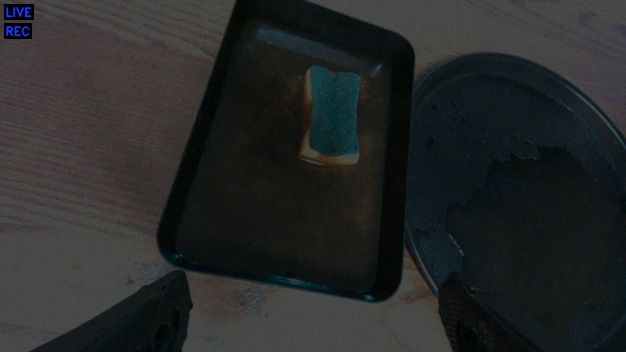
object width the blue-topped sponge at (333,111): 2 in.
